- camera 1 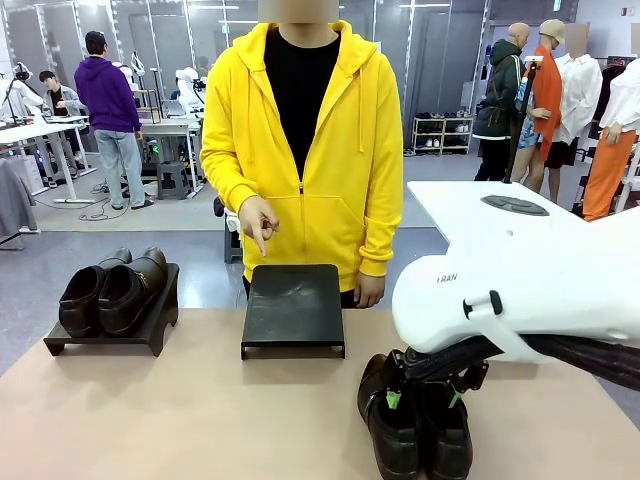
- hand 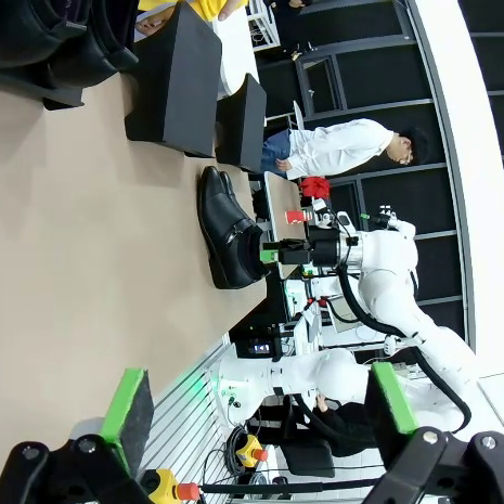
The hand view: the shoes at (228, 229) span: 26.8 cm
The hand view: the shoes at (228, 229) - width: 11.5 cm
